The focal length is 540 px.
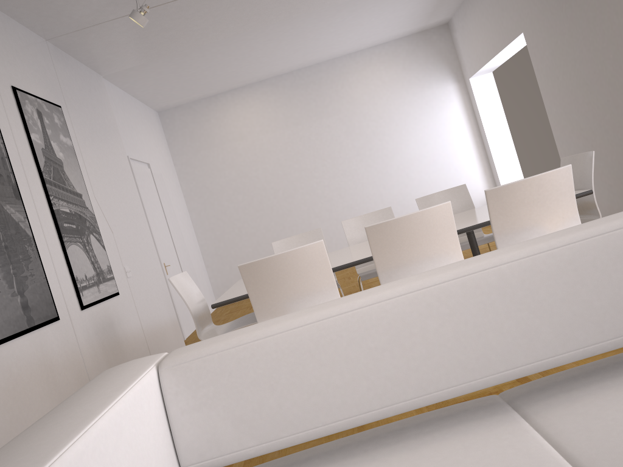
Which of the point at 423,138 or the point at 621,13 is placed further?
the point at 423,138

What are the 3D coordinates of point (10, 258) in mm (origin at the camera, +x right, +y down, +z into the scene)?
(-1878, 224, 3368)

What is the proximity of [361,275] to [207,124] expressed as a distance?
5.73 m

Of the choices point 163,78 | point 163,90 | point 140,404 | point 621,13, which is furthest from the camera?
point 163,90

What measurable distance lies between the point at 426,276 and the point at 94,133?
16.5 ft

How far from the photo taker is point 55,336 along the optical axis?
3640mm

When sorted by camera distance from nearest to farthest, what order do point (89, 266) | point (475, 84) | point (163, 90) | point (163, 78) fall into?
1. point (89, 266)
2. point (163, 78)
3. point (163, 90)
4. point (475, 84)

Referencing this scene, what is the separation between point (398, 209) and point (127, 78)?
476 cm

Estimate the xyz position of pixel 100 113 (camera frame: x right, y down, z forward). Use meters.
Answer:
(-2.29, -1.18, 5.85)

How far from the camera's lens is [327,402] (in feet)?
3.85

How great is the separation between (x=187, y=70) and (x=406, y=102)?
375cm

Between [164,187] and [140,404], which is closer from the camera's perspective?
[140,404]

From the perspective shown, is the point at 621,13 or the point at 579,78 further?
the point at 579,78

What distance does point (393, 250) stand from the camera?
9.44 ft

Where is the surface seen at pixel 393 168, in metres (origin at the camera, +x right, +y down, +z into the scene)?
(1.41, -0.92, 9.25)

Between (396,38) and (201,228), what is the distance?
4.65m

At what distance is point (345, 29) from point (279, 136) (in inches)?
86.1

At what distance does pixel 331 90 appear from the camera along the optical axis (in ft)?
30.3

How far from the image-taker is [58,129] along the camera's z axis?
4634 millimetres

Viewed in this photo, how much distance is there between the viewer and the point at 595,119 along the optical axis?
5.67 m

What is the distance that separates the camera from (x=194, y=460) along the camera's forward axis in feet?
3.86

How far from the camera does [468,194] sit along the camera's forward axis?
4.84m

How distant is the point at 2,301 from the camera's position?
3.15 meters
